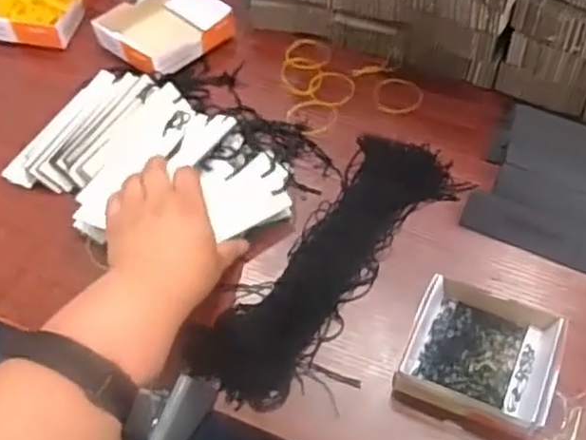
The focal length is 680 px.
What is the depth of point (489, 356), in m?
0.520
